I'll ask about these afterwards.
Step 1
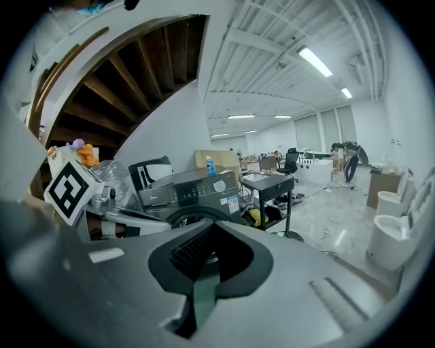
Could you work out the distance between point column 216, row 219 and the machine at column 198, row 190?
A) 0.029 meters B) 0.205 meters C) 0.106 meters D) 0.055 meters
B

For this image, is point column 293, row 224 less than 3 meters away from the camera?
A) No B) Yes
B

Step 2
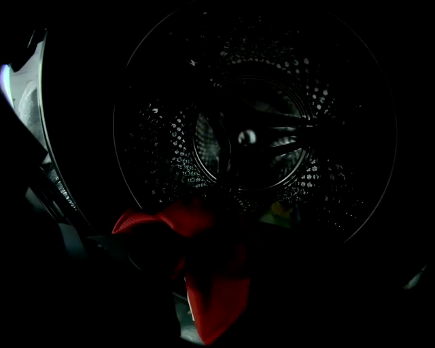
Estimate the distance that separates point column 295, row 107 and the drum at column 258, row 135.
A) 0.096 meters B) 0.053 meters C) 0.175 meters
C

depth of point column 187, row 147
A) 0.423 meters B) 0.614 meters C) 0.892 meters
A

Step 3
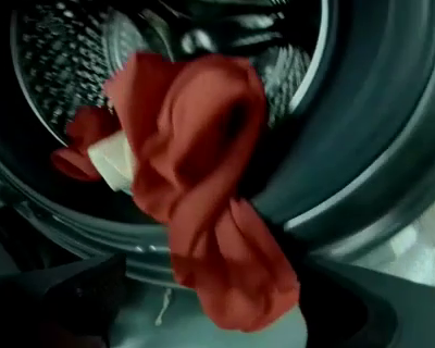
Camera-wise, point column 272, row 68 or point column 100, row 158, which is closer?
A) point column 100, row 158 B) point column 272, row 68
A

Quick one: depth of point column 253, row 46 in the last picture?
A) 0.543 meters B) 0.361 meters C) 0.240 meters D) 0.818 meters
B

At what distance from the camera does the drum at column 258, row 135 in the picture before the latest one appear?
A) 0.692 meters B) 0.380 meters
B

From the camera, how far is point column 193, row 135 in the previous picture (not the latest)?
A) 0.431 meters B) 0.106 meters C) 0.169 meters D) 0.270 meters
A

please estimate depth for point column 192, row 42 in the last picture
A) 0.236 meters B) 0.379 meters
B

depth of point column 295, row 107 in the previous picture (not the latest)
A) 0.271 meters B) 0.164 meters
A

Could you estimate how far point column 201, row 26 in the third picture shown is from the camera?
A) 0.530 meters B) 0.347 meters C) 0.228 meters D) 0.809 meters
B

